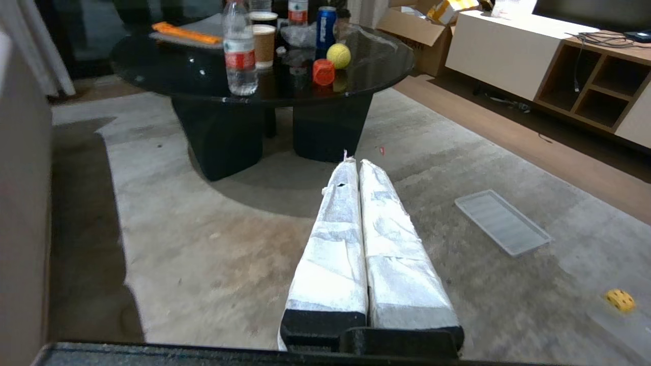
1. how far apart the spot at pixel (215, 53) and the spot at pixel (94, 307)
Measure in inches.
approx. 30.3 in
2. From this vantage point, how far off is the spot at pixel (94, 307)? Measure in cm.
approx. 79.4 cm
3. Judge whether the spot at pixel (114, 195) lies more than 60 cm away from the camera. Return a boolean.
true
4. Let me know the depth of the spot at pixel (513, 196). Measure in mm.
approx. 1216 mm
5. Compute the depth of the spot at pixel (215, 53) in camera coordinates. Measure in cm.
approx. 100.1 cm
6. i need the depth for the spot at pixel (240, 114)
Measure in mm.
approx. 1081 mm
